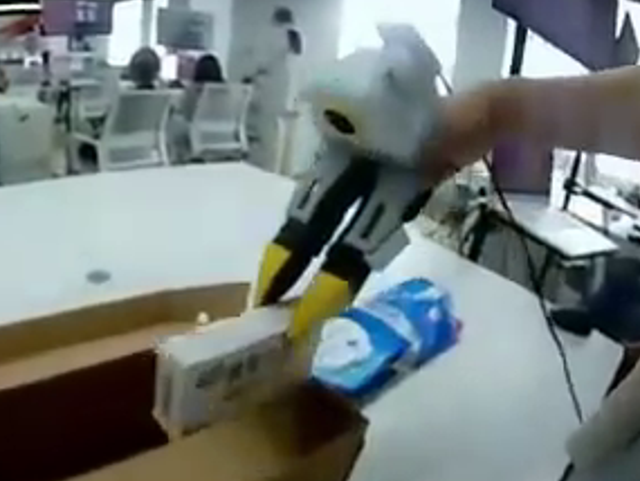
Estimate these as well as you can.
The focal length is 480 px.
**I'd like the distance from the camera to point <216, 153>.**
Looks like 352 cm.

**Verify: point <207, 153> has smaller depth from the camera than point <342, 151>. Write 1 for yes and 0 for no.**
0

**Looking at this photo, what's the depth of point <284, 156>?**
394 cm.

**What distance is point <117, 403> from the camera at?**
Depth: 33 cm.

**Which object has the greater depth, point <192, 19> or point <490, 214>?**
Farther: point <192, 19>

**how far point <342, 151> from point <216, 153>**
Roughly 335 cm.

